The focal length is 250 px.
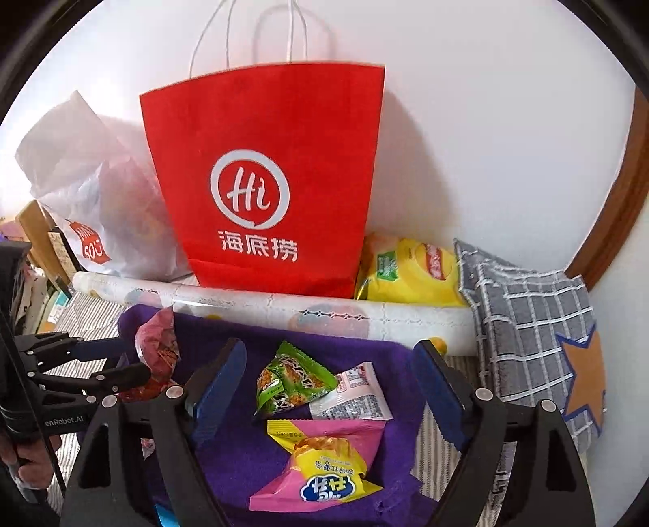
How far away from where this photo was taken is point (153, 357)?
19.6cm

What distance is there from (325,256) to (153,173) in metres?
0.28

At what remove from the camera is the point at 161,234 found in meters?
0.29

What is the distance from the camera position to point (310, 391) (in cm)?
20.8

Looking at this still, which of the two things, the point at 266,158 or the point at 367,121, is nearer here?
the point at 367,121

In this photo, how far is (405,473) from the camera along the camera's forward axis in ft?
0.49

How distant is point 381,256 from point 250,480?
0.968ft

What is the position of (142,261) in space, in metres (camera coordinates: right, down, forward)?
(-0.260, -0.020, 0.277)

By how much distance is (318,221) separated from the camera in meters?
0.23

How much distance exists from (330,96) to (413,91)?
0.468ft

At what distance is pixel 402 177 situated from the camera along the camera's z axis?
0.972ft

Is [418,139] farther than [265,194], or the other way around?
[418,139]

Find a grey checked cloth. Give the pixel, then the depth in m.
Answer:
(527,323), 0.244 m

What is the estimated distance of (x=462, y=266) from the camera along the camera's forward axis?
0.32m

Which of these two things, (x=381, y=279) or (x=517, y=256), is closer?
(x=381, y=279)

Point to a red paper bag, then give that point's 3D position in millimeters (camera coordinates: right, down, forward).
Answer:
(267, 183), at (-55, -82, 206)

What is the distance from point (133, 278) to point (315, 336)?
279mm

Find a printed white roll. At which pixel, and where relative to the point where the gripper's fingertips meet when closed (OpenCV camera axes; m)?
(325,316), offset (-0.005, 0.005, 0.127)

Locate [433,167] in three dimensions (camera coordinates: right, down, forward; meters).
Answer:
(0.133, -0.138, 0.278)

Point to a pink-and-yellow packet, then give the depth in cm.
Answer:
[325,465], 13.5 cm

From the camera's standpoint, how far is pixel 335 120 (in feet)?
0.51

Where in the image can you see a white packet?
[357, 393]

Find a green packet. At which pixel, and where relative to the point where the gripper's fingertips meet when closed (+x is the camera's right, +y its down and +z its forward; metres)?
(291, 378), offset (-0.034, 0.052, 0.073)
